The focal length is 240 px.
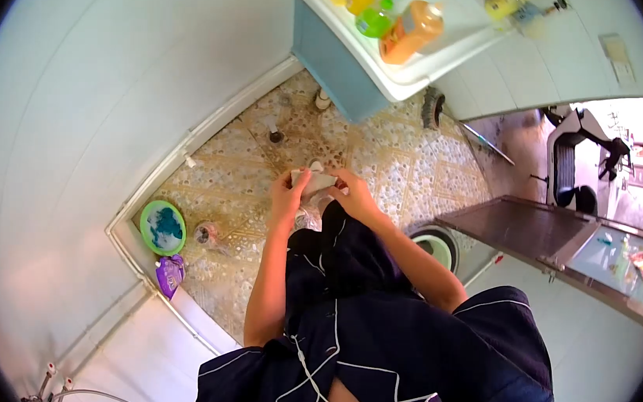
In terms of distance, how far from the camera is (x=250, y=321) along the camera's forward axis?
381 mm

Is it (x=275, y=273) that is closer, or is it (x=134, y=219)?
(x=275, y=273)

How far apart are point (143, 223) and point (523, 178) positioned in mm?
2784

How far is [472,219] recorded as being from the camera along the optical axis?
1.454m

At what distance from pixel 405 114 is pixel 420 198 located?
0.537m

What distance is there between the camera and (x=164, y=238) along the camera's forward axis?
1.214 meters

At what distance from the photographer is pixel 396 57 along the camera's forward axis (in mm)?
489

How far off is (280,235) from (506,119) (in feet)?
6.279

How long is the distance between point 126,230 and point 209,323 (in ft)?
2.664

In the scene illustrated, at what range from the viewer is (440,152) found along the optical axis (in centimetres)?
140.1

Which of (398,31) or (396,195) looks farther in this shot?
(396,195)

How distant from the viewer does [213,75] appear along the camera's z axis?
0.740 m

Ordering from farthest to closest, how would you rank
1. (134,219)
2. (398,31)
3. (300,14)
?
(134,219) > (300,14) > (398,31)

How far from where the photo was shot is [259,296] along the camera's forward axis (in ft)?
1.328

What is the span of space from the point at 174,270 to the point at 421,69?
1524mm

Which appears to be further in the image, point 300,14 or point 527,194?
point 527,194

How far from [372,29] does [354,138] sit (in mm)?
889

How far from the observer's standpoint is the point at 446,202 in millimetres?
1437

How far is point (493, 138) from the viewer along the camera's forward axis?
136.4 centimetres

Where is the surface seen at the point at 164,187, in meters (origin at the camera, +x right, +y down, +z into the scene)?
(-0.972, -0.081, 1.255)

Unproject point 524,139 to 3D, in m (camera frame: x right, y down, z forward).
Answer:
(1.686, -0.510, 1.407)

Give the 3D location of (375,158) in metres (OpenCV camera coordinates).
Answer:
(0.325, -0.255, 1.397)

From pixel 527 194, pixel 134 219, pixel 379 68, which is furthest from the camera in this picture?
pixel 527 194
